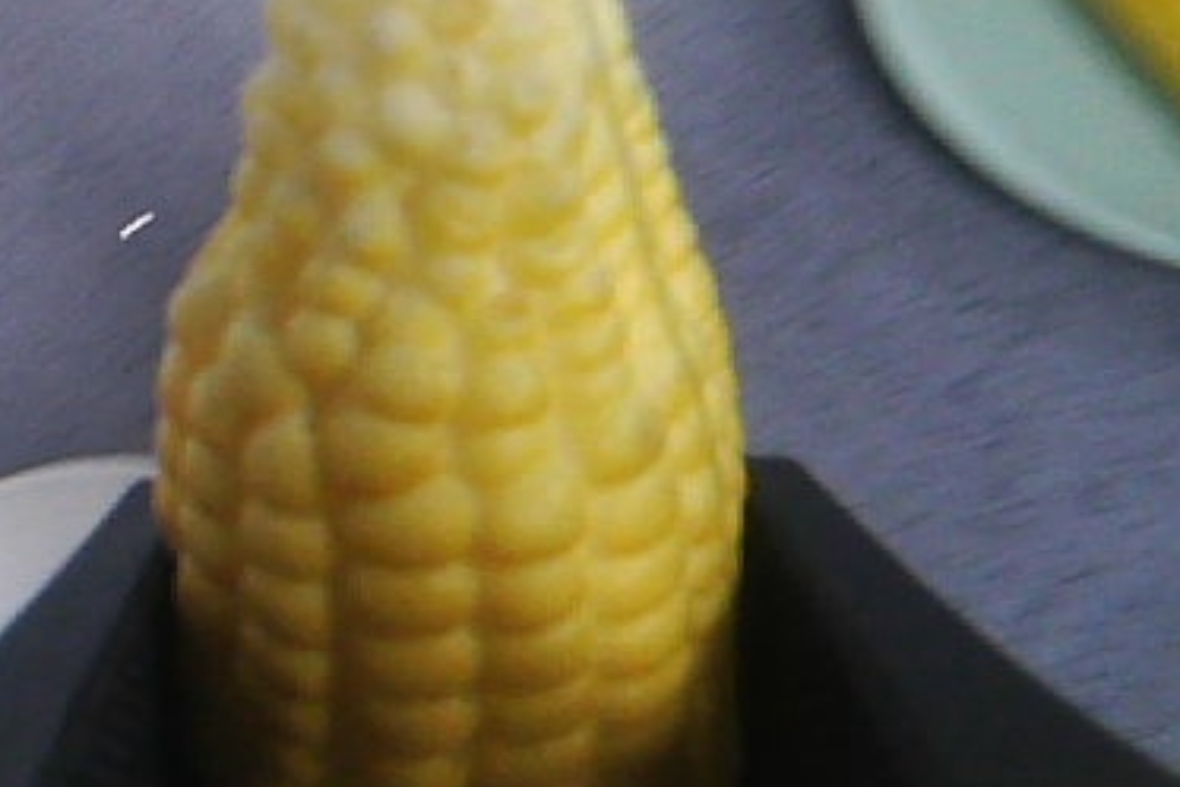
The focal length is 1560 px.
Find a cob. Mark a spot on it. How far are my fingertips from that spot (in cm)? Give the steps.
Where the fingertips would meet: pixel (465, 566), depth: about 12.0 cm
Cob: pixel (450, 428), depth: about 8.5 cm
Forward = object depth - fingertip depth = 8.5 - 12.0 = -3.5 cm
Right of the fingertips: about -0.1 cm
Down from the fingertips: about -1.6 cm
Total distance = sqrt(forward^2 + right^2 + down^2) = sqrt((-3.5)^2 + (-0.1)^2 + (-1.6)^2) = 3.8 cm
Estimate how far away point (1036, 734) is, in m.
0.079
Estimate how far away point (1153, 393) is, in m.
0.343
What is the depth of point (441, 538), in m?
0.087
